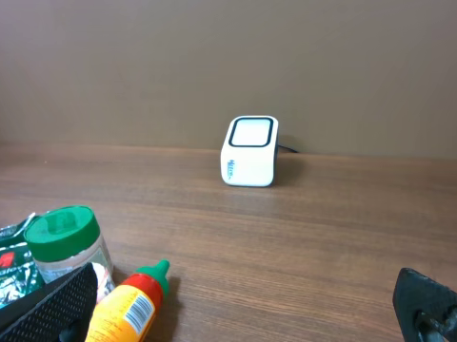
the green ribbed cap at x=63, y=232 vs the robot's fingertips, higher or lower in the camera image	higher
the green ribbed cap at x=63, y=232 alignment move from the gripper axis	0.180 meters to the left; 0.109 meters down
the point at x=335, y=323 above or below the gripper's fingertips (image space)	below
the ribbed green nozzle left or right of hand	left
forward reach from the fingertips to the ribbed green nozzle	0.171 meters
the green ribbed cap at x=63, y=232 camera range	0.300 meters
